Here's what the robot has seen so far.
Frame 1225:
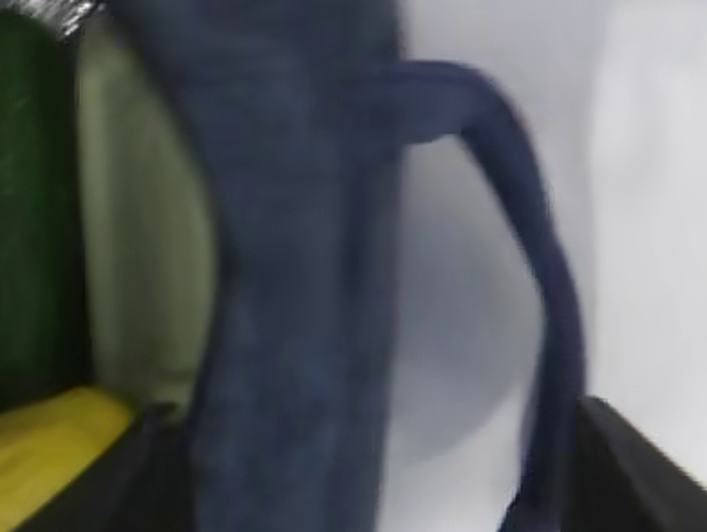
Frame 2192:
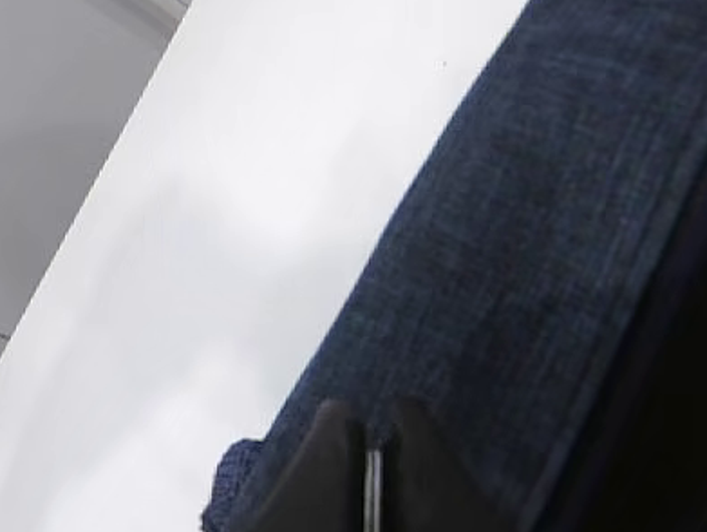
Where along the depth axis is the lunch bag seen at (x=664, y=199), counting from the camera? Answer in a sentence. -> The lunch bag seen at (x=664, y=199) sits about 14.0 centimetres away.
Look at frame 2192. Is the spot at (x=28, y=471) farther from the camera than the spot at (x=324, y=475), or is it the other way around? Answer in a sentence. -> I'd go with the spot at (x=28, y=471).
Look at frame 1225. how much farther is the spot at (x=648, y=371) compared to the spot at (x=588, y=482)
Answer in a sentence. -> It's 14.7 centimetres farther away.
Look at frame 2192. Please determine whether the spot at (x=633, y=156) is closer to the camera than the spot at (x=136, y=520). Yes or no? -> yes
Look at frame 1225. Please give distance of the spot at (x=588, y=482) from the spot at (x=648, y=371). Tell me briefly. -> Best guess: 15.7 centimetres.
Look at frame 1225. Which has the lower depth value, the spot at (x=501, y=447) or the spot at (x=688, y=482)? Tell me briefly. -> Looks like the spot at (x=688, y=482).
